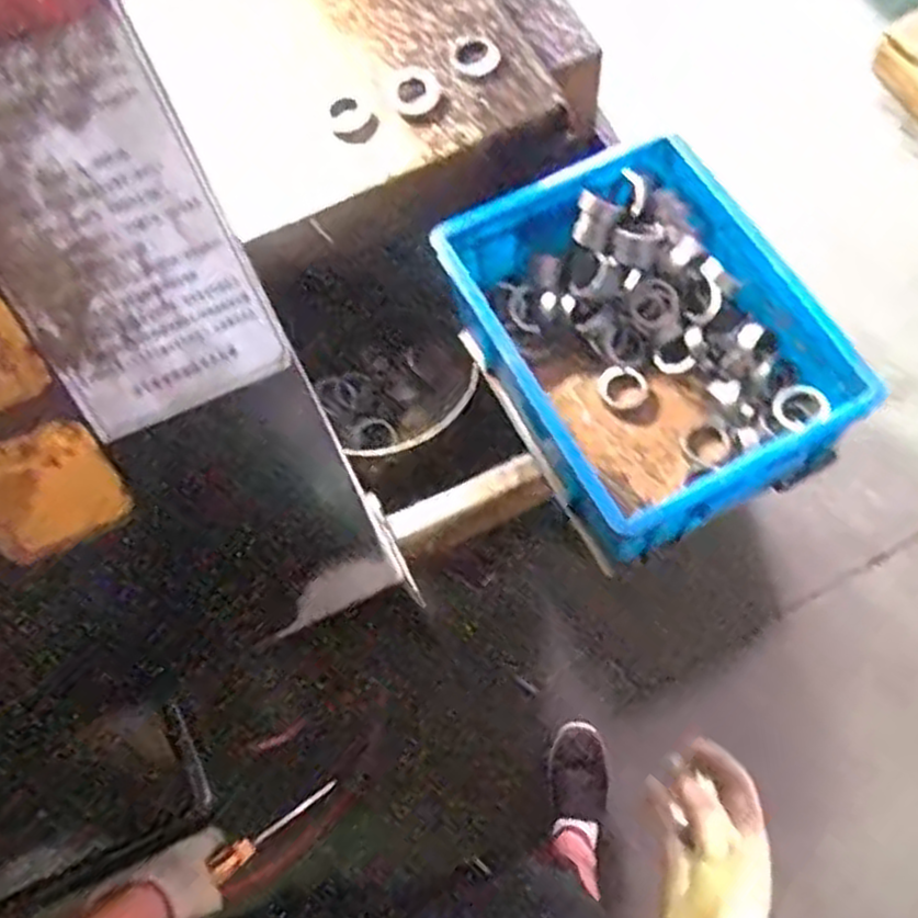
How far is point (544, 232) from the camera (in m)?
0.710
